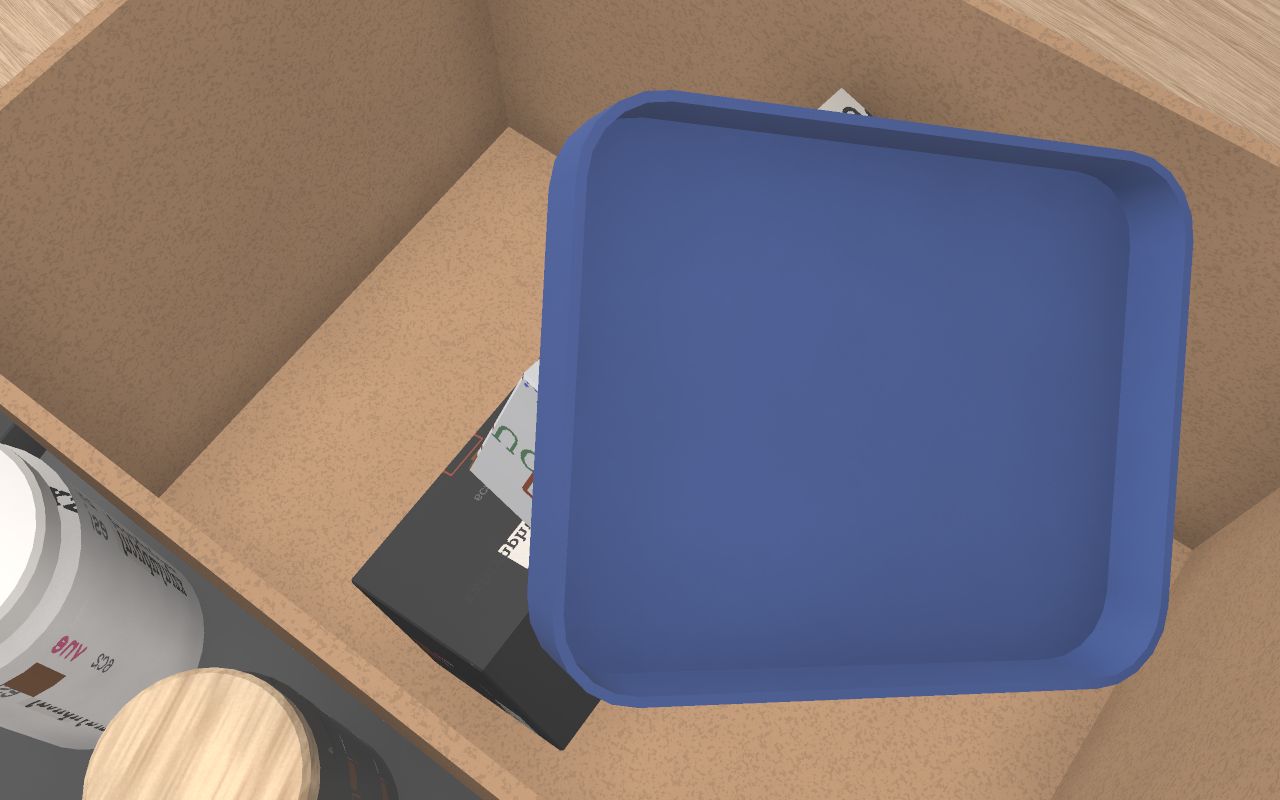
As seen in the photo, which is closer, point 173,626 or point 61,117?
point 61,117

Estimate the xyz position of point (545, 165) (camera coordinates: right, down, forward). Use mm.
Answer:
(-46, -114, 594)

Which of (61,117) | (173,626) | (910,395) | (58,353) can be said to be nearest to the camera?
(910,395)

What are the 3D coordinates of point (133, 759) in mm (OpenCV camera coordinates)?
(-147, 104, 353)

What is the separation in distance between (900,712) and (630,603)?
228mm

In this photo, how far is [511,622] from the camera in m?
0.410

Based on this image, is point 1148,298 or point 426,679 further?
point 426,679

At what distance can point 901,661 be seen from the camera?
0.326 metres

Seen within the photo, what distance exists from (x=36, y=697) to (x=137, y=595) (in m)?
0.046

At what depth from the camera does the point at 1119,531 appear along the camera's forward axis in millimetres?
343

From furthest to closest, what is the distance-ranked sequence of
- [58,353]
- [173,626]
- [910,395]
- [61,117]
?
[173,626] > [58,353] > [61,117] > [910,395]

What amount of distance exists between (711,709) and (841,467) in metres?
0.202

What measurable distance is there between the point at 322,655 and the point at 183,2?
8.54 inches

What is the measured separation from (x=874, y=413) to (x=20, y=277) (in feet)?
0.879

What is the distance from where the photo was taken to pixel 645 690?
0.938 feet

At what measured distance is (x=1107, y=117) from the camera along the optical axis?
1.174 ft

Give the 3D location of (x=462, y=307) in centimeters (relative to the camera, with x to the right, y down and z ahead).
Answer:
(-8.2, -4.3, 56.2)

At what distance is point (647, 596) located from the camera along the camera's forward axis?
302 mm

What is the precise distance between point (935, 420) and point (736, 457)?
5.8 centimetres

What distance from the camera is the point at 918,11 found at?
1.220 feet

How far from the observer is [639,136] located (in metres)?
0.296

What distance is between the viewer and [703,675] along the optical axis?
303mm

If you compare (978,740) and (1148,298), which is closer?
(1148,298)
